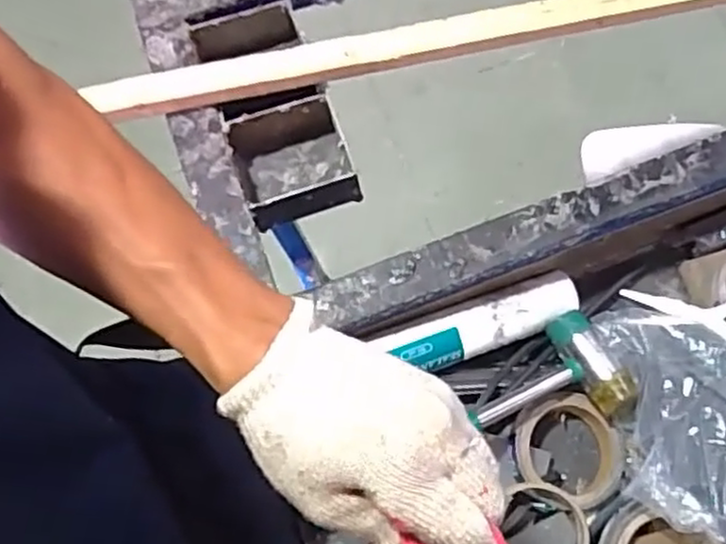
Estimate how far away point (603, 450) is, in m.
0.600
